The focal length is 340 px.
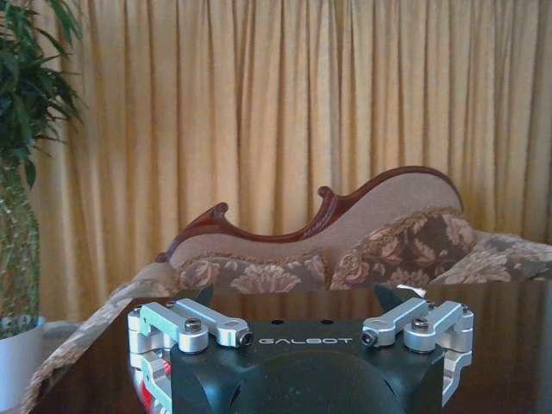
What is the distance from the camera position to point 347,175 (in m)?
2.418

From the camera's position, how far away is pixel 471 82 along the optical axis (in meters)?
2.470

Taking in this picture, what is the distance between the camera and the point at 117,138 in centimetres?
219.0

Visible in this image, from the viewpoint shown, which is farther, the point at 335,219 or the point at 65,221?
the point at 65,221

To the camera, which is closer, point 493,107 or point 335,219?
point 335,219

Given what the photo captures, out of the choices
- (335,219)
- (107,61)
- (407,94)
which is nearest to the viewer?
(335,219)

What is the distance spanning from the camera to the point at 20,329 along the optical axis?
1616mm

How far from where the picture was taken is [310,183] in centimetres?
235.7

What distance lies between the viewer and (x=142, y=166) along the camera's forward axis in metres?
2.229

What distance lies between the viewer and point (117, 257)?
7.415 feet

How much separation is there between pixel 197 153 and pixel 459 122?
6.199 ft

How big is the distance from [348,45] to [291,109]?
0.598 metres

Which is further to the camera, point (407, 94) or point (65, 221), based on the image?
point (407, 94)

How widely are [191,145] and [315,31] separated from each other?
112.7 cm

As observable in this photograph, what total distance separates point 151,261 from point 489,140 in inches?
100.54

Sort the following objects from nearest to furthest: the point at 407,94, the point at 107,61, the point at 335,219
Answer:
the point at 335,219 < the point at 107,61 < the point at 407,94

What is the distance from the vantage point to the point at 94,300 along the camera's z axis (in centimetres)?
225.8

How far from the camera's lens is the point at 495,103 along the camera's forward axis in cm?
246.1

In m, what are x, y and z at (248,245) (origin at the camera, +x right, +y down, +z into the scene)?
(-0.149, 0.177, 1.767)

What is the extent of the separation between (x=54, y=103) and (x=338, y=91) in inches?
67.23

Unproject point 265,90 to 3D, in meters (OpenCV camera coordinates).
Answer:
(-0.083, -0.815, 2.283)

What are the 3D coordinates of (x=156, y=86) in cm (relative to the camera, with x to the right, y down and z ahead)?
(-78.3, -80.7, 219.0)

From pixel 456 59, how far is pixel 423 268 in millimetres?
1704
